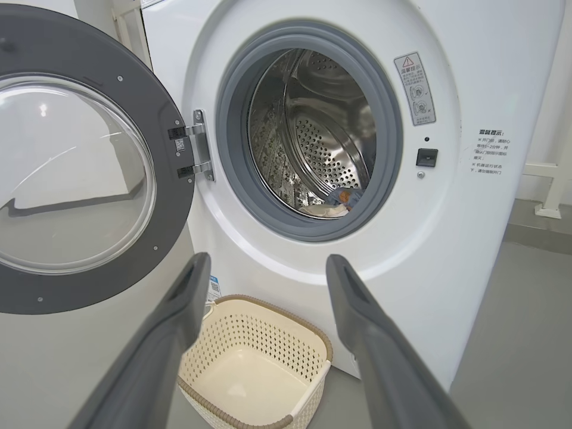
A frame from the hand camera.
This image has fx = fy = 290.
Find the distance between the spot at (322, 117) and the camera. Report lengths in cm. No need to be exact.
71
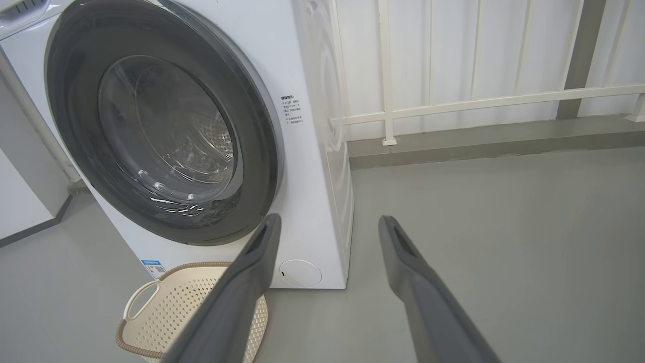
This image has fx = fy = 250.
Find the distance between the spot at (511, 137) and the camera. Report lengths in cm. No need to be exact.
101
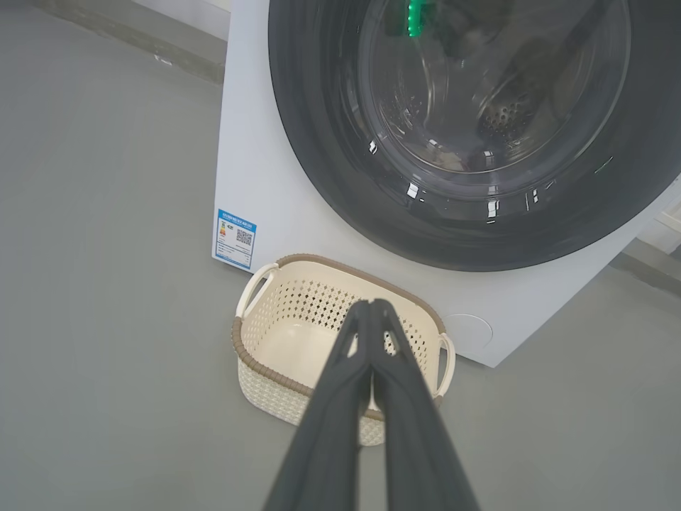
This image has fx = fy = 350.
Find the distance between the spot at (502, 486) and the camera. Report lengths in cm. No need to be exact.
49
